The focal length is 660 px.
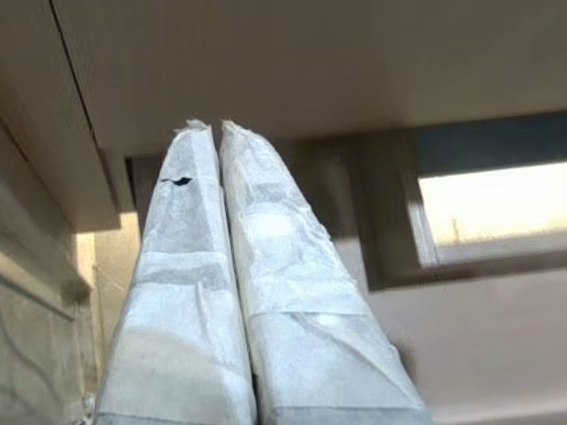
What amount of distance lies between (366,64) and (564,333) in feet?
1.44

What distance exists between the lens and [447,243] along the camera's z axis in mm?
605

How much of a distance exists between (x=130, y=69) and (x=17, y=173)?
0.13 m

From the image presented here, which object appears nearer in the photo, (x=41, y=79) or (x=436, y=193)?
(x=41, y=79)

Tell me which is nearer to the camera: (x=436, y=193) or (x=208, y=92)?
(x=208, y=92)

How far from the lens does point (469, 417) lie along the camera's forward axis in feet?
2.21

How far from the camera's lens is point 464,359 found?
2.254 ft

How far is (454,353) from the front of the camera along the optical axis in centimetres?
68.6

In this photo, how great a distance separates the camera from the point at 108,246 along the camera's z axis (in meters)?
0.87

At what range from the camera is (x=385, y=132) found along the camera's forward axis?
0.63 m

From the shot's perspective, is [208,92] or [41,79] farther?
[208,92]

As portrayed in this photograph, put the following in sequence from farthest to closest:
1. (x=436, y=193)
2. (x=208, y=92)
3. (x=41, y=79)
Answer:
1. (x=436, y=193)
2. (x=208, y=92)
3. (x=41, y=79)

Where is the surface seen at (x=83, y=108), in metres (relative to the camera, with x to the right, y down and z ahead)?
(-0.123, -0.064, 0.384)

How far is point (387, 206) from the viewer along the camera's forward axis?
2.119 ft

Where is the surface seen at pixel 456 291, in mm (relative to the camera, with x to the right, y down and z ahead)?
(166, 78, 701)

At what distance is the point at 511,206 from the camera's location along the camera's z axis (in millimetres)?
738

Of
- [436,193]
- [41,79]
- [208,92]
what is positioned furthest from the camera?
[436,193]

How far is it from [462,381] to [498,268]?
11.8cm

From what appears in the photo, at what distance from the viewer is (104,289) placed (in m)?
0.86

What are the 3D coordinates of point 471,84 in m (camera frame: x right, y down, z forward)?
(0.123, -0.087, 0.468)

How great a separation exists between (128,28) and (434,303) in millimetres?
484

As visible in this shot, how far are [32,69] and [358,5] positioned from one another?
0.546 ft

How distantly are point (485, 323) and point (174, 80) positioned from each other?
1.497 ft
